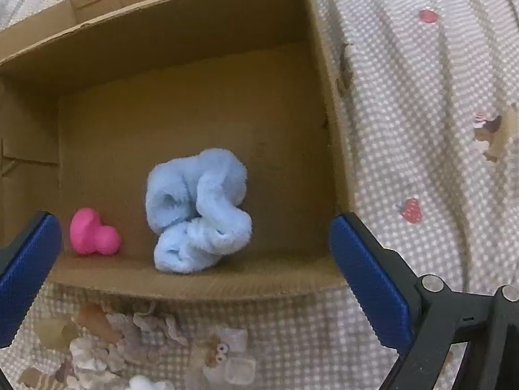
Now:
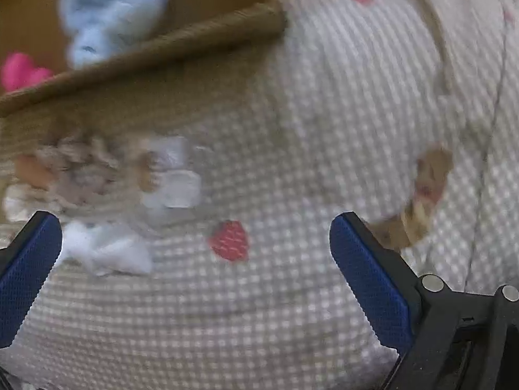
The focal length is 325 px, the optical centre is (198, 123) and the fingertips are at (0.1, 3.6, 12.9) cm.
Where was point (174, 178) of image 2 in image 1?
[235, 362]
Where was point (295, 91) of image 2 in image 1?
[345, 312]
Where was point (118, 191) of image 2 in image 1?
[181, 357]
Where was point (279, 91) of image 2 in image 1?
[333, 311]
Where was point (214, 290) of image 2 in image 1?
out of view
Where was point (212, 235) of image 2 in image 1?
out of view
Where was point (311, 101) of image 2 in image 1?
[356, 320]
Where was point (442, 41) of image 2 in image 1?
[467, 269]
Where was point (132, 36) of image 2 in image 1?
[217, 255]
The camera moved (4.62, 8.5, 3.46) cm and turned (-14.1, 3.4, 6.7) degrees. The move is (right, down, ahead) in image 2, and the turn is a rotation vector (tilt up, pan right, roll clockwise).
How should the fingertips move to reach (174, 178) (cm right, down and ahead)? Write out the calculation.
Match in image 1: (235, 362)
Lens distortion: too large to triangulate
Depth ≈ 19.7 cm
Right of the camera = (x - centre x) × depth / focal length = (174 - 198) × 19.7 / 325 = -1.5 cm
Down from the camera = (y - centre y) × depth / focal length = (178 - 123) × 19.7 / 325 = 3.3 cm
Offset = (right, down, depth) - fingertips = (-1.5, 3.3, 19.7) - (0.1, 3.6, 12.9) = (-1.6, -0.3, 6.8) cm
Between the fingers? no
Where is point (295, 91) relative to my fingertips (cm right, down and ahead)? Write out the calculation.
Match in image 1: (345, 312)
Lens distortion: too large to triangulate
Depth ≈ 17.2 cm
Right of the camera ≈ 5.3 cm
Down from the camera ≈ -1.8 cm
Offset = (right, down, depth) - fingertips = (5.3, -1.8, 17.2) - (0.1, 3.6, 12.9) = (5.2, -5.4, 4.3) cm
Between the fingers? no
